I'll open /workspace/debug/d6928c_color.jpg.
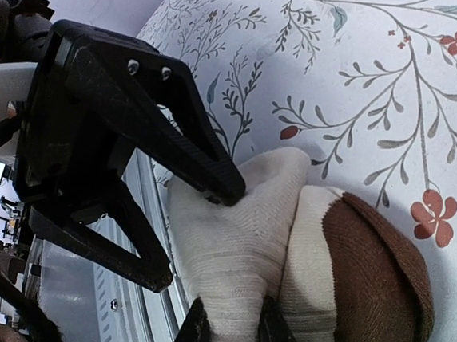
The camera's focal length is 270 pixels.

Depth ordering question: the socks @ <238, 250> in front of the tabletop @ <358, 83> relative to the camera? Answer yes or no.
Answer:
Yes.
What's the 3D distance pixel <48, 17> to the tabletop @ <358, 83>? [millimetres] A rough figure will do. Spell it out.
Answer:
Two hundred thirty-one millimetres.
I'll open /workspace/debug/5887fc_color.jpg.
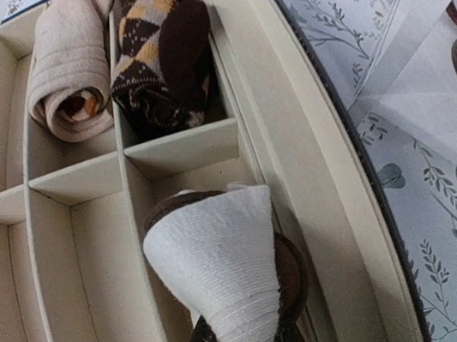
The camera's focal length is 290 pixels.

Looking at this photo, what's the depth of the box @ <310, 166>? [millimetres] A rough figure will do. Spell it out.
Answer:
One hundred sixteen millimetres.
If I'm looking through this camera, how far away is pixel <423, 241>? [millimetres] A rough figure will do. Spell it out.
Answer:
One hundred fifty-five millimetres.
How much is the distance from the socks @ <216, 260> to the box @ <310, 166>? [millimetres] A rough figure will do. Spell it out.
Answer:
Fifty-six millimetres.
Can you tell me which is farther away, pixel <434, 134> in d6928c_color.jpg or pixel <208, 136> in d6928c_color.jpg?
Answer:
Pixel <208, 136> in d6928c_color.jpg.
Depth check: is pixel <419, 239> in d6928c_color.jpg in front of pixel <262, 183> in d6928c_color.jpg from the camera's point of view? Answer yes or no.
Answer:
Yes.
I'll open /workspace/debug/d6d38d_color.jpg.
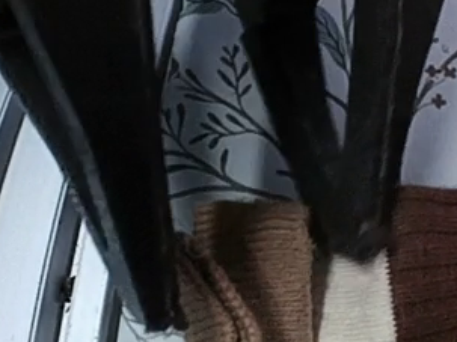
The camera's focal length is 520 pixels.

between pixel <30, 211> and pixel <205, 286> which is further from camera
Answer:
Pixel <30, 211>.
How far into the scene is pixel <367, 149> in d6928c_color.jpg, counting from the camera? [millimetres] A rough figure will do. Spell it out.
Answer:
Ninety-seven millimetres.
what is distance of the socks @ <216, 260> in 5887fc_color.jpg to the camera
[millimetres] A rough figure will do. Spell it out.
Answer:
Eighty-five millimetres.
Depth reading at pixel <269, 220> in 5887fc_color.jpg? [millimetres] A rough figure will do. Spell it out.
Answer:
One hundred two millimetres.
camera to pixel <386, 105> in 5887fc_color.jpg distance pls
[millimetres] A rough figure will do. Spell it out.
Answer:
One hundred fifty-two millimetres.
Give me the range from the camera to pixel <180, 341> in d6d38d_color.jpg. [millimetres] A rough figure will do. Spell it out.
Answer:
One hundred eleven millimetres.
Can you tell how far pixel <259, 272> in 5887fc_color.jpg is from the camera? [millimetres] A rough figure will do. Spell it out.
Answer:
Eighty-seven millimetres.
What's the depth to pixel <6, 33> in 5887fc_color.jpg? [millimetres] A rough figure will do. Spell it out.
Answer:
One hundred eighty-three millimetres.
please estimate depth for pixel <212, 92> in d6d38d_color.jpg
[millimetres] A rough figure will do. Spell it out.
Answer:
One hundred forty-one millimetres.
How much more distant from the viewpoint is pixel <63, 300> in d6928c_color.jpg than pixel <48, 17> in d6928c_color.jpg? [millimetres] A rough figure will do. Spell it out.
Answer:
One hundred forty-two millimetres.
